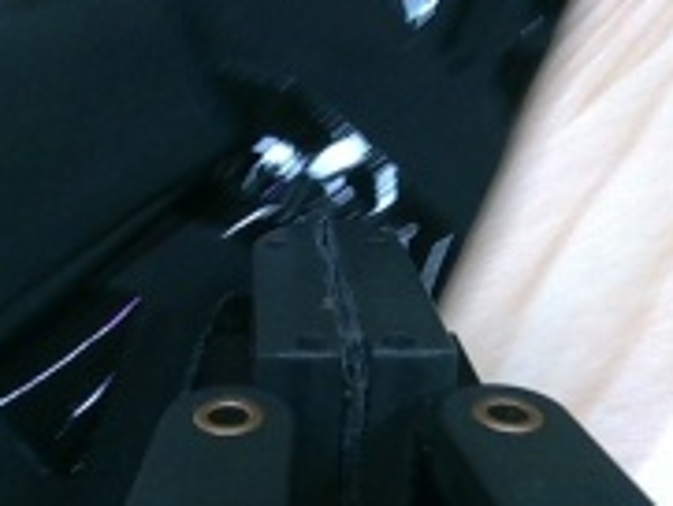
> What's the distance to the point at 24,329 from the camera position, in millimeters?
113 millimeters
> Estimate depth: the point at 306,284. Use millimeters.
97 millimeters
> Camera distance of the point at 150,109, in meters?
0.130 meters
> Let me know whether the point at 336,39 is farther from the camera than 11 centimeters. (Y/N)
Y
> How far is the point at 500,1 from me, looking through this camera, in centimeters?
14.6 centimeters
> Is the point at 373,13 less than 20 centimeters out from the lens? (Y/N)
Y
